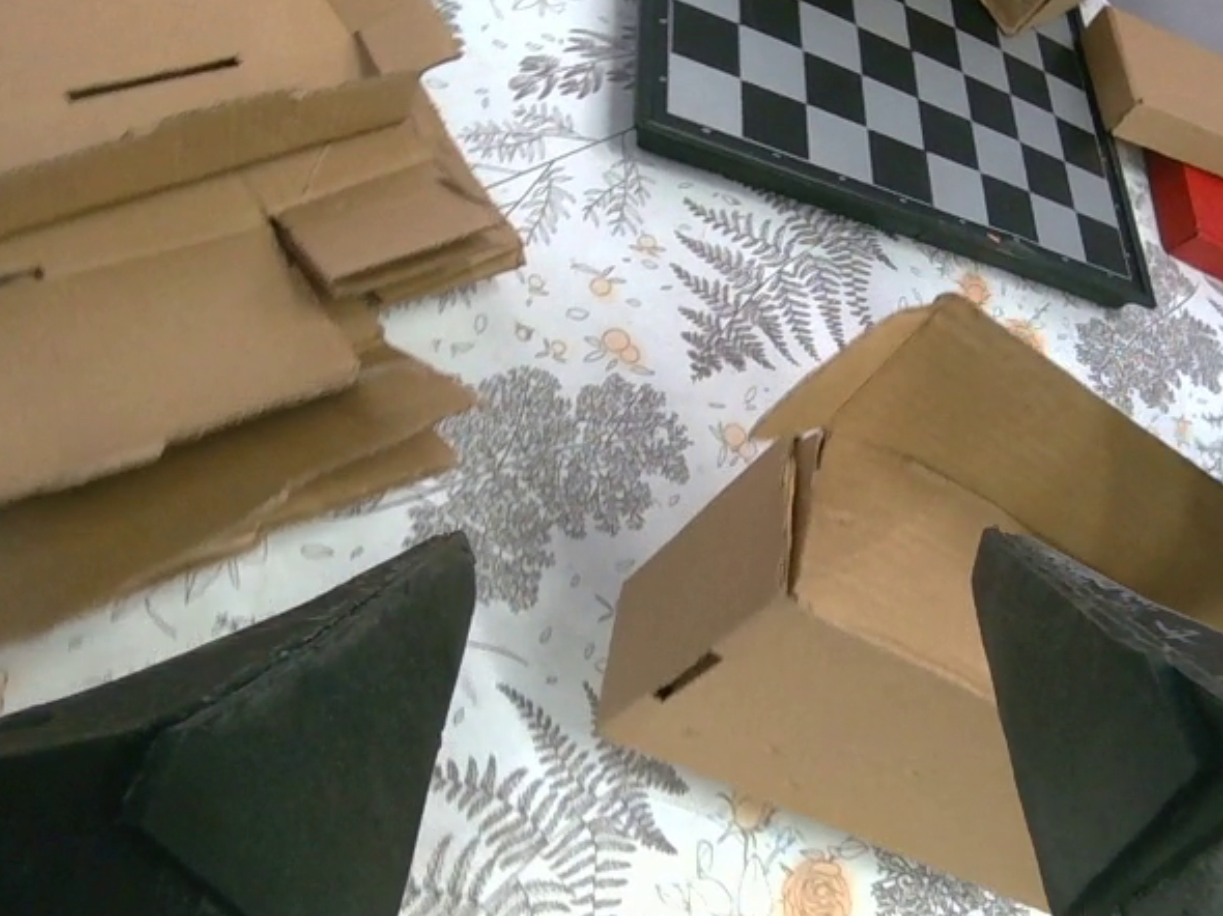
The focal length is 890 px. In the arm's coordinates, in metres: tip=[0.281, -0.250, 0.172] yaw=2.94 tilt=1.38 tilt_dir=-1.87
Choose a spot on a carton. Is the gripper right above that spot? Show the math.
Carton: at (27, 392)
Spot straight below the gripper: (492, 714)
Gap right in the picture ≈ -0.135 m
Gap up in the picture ≈ 0.062 m
Picture right, in the arm's axes = (cos(yaw), sin(yaw)) = (cos(2.94), sin(2.94)) = (-0.980, 0.200)
Picture up, in the arm's axes = (-sin(yaw), cos(yaw)) = (-0.200, -0.980)
Move = gap right × picture right + gap up × picture up = -0.135 × (-0.980, 0.200) + 0.062 × (-0.200, -0.980) = (0.120, -0.088) m
Target = tip + move = (0.281, -0.250) + (0.120, -0.088) = (0.401, -0.338) m
Length of the move = √(0.120² + (-0.088)²) = 0.149 m
Lined up (within 0.02 m)? 0.149 ≥ 0.02, so no
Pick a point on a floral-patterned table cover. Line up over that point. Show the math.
Floral-patterned table cover: at (699, 287)
Spot straight below the gripper: (492, 714)
Gap right in the picture ≈ 0.062 m
Gap up in the picture ≈ 0.181 m
Picture right, in the arm's axes = (cos(yaw), sin(yaw)) = (cos(2.94), sin(2.94)) = (-0.980, 0.200)
Picture up, in the arm's axes = (-sin(yaw), cos(yaw)) = (-0.200, -0.980)
Move = gap right × picture right + gap up × picture up = 0.062 × (-0.980, 0.200) + 0.181 × (-0.200, -0.980) = (-0.097, -0.165) m
Target = tip + move = (0.281, -0.250) + (-0.097, -0.165) = (0.184, -0.415) m
Length of the move = √((-0.097)² + (-0.165)²) = 0.191 m
Lined up to begin with (within 0.02 m)? 0.191 ≥ 0.02, so no
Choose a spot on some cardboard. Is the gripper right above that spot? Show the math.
Cardboard: at (83, 71)
Spot straight below the gripper: (492, 714)
Gap right in the picture ≈ -0.153 m
Gap up in the picture ≈ 0.165 m
Picture right, in the arm's axes = (cos(yaw), sin(yaw)) = (cos(2.94), sin(2.94)) = (-0.980, 0.200)
Picture up, in the arm's axes = (-sin(yaw), cos(yaw)) = (-0.200, -0.980)
Move = gap right × picture right + gap up × picture up = -0.153 × (-0.980, 0.200) + 0.165 × (-0.200, -0.980) = (0.117, -0.192) m
Target = tip + move = (0.281, -0.250) + (0.117, -0.192) = (0.398, -0.442) m
Length of the move = √(0.117² + (-0.192)²) = 0.225 m
Lined up (within 0.02 m)? 0.225 ≥ 0.02, so no
